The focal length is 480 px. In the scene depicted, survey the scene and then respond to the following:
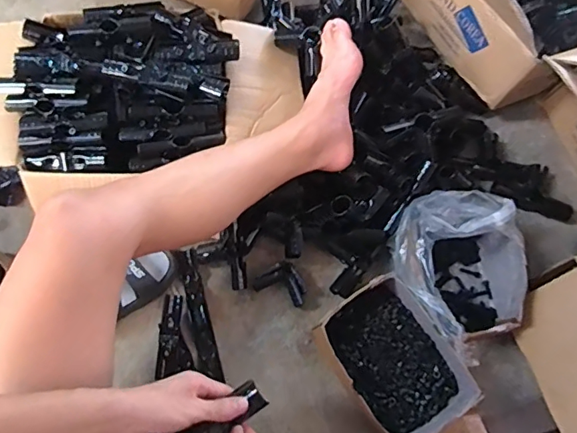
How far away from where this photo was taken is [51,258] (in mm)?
514

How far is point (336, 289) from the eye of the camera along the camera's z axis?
0.804 m

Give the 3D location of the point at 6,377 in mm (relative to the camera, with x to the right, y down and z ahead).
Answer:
(-305, 174, 494)

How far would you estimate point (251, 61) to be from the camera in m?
0.784

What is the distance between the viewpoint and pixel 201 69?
71.8cm

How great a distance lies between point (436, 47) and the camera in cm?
96.1

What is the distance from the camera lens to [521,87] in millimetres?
871

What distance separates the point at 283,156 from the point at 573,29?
0.574 meters

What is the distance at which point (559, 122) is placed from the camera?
0.955m

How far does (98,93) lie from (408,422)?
669mm

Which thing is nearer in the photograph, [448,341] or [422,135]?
[448,341]

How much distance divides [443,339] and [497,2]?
1.664ft

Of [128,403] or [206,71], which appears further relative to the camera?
[206,71]

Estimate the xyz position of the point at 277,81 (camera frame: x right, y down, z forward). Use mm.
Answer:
(-20, -226, 793)

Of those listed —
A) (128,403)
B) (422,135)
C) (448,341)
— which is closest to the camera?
(128,403)

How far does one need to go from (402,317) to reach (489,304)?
16.9cm

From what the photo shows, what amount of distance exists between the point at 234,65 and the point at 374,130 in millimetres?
251

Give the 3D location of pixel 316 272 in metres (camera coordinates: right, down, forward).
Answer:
(0.046, 0.096, 0.828)

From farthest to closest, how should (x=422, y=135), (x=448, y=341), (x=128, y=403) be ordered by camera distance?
(x=422, y=135) > (x=448, y=341) > (x=128, y=403)

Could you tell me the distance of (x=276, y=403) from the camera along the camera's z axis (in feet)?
2.486

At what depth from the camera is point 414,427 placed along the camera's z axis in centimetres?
71.8

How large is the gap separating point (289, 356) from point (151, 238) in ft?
1.045

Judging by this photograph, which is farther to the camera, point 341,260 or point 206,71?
point 341,260
